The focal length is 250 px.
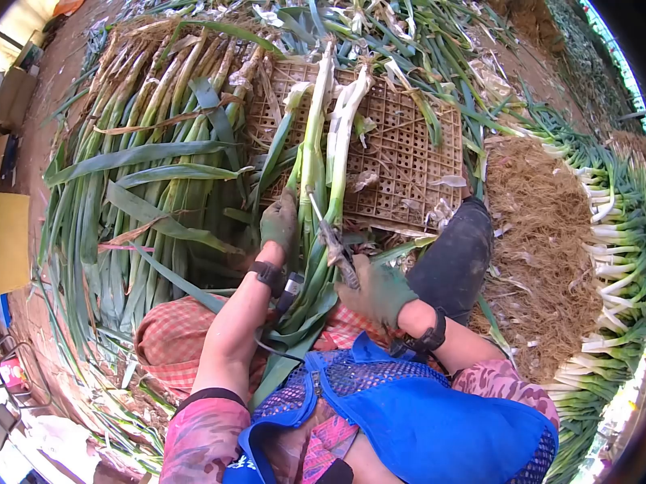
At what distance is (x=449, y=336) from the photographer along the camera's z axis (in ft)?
1.046

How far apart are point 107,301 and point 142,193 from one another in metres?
0.313

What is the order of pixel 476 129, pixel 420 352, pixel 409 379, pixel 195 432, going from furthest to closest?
pixel 476 129, pixel 420 352, pixel 409 379, pixel 195 432

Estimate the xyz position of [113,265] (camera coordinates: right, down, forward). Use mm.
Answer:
(-462, 50, 404)

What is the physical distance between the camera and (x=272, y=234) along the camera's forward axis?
0.430 m

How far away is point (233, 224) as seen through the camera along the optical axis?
56.1 centimetres

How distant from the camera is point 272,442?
0.526 ft

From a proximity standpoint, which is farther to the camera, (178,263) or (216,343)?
(178,263)

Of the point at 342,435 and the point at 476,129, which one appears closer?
the point at 342,435

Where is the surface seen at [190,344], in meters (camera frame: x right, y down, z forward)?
(-0.206, 0.161, 0.327)

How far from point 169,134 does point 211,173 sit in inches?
5.87

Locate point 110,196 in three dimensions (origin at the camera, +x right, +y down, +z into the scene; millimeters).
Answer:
(-447, -102, 376)

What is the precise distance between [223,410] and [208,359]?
106 millimetres

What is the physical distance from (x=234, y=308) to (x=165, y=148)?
0.348 metres

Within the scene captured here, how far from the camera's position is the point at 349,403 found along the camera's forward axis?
0.209 metres

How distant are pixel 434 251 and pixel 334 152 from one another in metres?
0.298

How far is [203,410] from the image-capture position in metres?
0.196

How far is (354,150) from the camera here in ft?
1.855

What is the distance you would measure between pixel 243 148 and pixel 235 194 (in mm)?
110

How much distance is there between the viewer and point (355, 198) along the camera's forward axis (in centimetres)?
57.7

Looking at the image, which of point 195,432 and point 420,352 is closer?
point 195,432

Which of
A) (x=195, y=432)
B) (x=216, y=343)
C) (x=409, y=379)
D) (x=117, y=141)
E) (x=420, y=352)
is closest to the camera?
(x=195, y=432)

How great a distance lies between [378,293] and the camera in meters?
0.346
